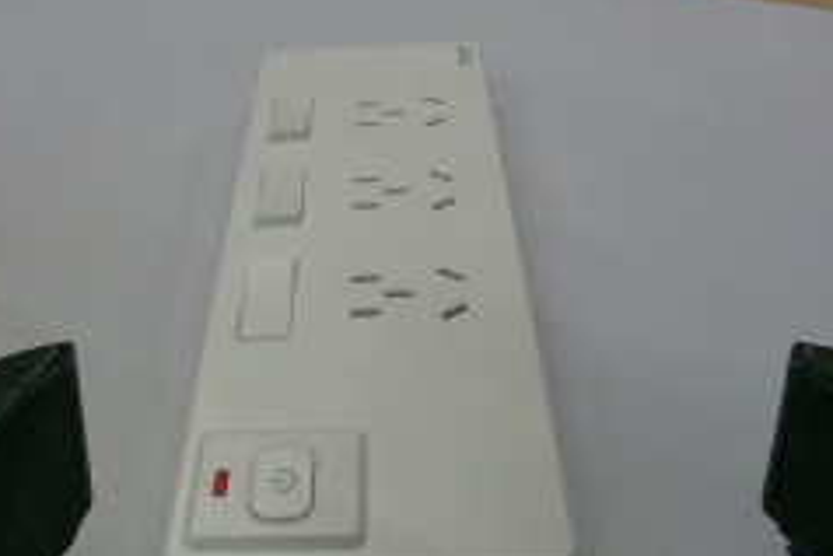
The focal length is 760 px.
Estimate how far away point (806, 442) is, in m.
0.08
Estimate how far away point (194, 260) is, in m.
0.25
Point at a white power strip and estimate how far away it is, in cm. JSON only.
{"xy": [369, 491], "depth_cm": 16.4}
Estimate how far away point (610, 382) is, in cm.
21.0
